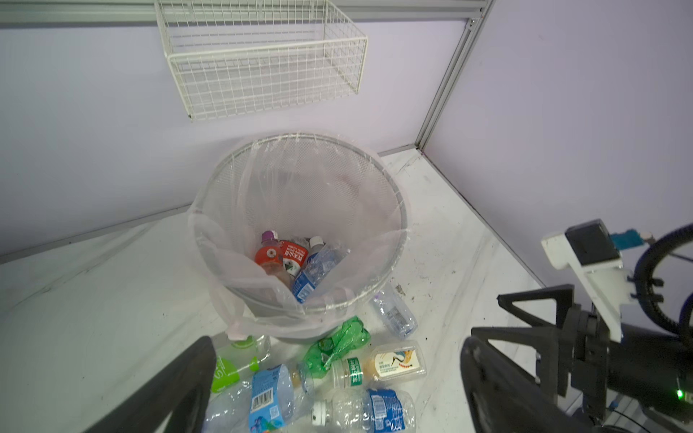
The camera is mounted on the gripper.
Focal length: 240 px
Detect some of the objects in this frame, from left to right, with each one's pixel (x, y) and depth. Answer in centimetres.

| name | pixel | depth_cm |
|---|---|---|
| clear plastic bottle | [229, 411] | 40.3 |
| green plastic bottle | [236, 361] | 39.6 |
| clear plastic bottle | [269, 257] | 47.0 |
| clear plastic bottle | [294, 249] | 49.7 |
| trash bin | [303, 184] | 45.8 |
| clear plastic bottle | [316, 244] | 54.0 |
| clear plastic bottle | [351, 410] | 40.7 |
| green plastic bottle | [352, 335] | 44.5 |
| clear plastic bottle | [388, 365] | 41.9 |
| clear plastic bottle | [392, 310] | 53.4 |

